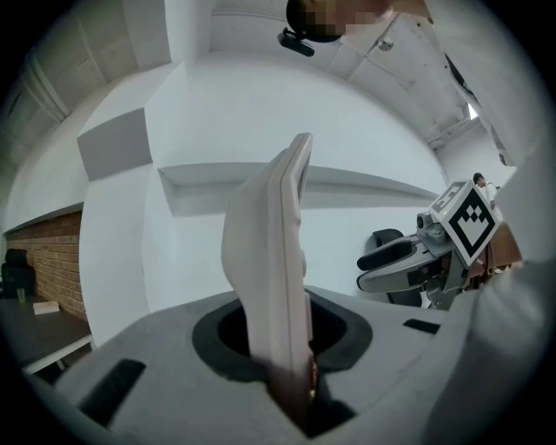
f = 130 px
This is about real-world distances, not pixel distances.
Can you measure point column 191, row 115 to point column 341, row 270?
1096 mm
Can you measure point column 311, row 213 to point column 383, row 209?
634 mm
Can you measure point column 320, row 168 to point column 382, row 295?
922 mm
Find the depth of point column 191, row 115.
446 mm
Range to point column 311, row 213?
664 mm
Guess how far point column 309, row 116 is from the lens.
601 mm
